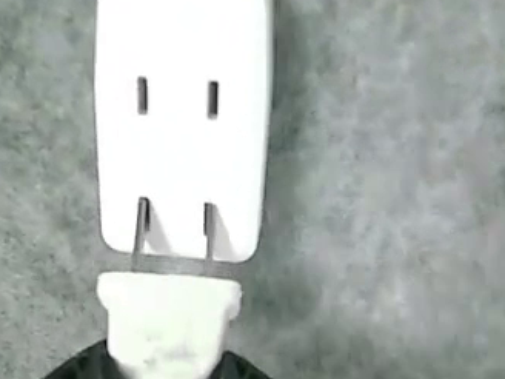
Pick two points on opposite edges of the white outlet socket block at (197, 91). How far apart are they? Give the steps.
Actual span: about 3.1 cm
Edge pixels: (94, 89), (269, 94)
Apparent span = sqrt((269 - 94)^2 + (94 - 89)^2) = 175 px
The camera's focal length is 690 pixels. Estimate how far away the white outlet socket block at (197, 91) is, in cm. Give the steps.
Depth = focal length * actual span / apparent span = 690 * 3.1 / 175 = 12.2 cm
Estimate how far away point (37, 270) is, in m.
0.17
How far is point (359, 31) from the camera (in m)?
0.12
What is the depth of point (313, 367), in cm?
16.2
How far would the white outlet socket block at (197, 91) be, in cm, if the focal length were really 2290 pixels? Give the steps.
Depth = focal length * actual span / apparent span = 2290 * 3.1 / 175 = 40.6 cm
